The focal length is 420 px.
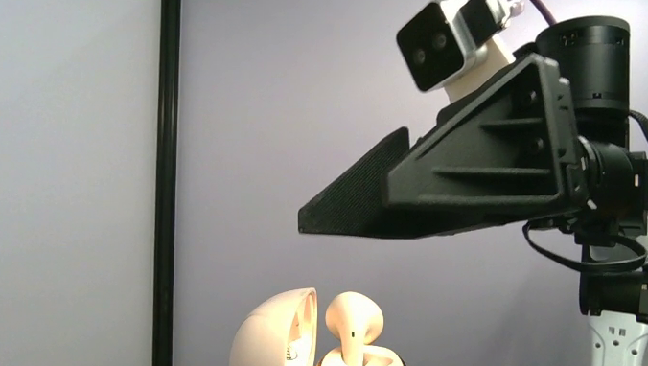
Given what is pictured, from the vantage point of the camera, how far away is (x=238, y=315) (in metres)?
0.86

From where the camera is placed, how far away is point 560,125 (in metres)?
0.17

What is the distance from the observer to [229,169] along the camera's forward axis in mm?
885

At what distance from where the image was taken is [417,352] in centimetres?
72.9

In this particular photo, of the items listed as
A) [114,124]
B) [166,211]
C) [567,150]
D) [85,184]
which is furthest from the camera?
[166,211]

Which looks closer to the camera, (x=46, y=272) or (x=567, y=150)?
(x=567, y=150)

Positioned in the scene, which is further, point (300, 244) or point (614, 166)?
point (300, 244)

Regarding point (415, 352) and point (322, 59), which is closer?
point (415, 352)

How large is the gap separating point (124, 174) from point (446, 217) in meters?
0.79

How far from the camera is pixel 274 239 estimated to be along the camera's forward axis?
0.84 m

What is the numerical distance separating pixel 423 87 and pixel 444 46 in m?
0.03

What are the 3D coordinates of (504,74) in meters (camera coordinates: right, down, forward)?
(0.077, -0.046, 0.172)

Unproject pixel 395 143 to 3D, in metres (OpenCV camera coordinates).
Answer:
(0.042, -0.023, 0.244)

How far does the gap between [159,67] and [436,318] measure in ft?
2.50

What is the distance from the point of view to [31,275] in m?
0.67

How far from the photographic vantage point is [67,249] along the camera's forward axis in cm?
72.4

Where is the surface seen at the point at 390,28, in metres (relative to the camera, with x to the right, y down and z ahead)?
(0.124, -0.286, 0.772)

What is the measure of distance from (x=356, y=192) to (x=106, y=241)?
724 millimetres

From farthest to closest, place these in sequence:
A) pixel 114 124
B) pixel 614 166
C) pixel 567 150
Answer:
pixel 114 124 > pixel 614 166 > pixel 567 150

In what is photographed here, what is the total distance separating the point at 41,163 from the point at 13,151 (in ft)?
0.14

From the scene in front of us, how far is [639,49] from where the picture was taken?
2.039 ft

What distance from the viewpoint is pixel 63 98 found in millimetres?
722

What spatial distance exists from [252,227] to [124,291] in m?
0.27
